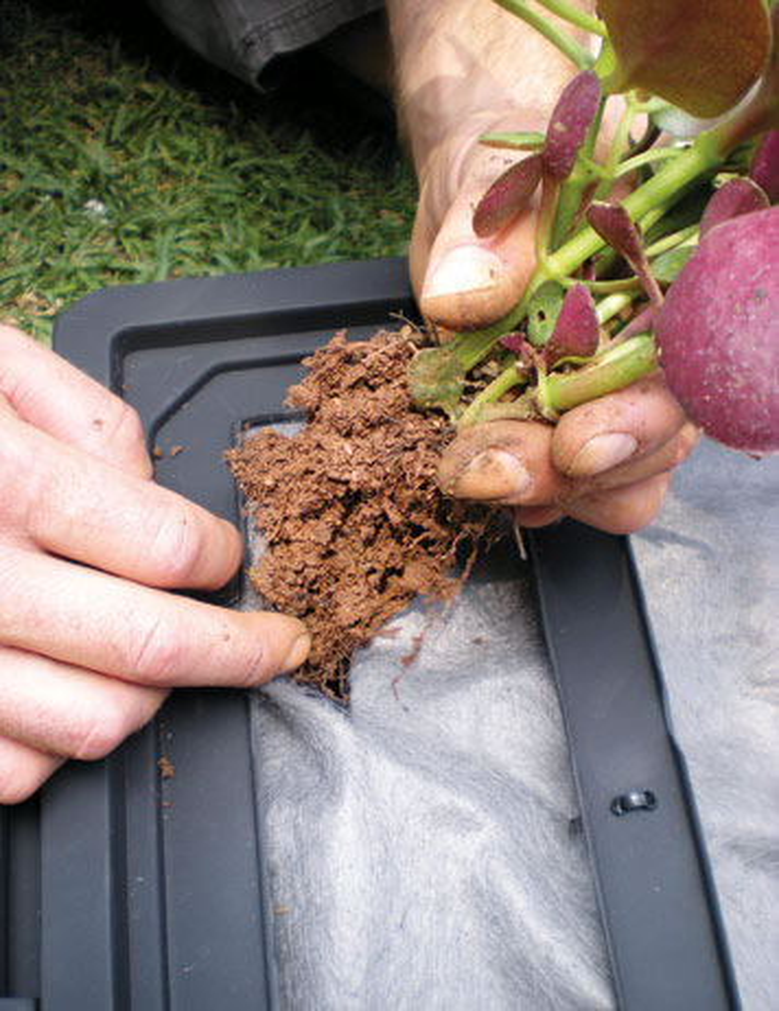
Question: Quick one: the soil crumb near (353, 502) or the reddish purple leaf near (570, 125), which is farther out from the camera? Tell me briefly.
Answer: The soil crumb, by depth.

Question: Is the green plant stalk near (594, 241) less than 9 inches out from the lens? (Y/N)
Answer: N.

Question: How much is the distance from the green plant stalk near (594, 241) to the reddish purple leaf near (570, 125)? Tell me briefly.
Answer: I'd say 1.5 inches.

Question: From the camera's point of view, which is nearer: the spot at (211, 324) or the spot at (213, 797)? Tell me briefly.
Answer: The spot at (213, 797), it seems.

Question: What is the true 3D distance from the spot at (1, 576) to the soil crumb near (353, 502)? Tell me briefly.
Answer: Estimated: 3.5 inches.

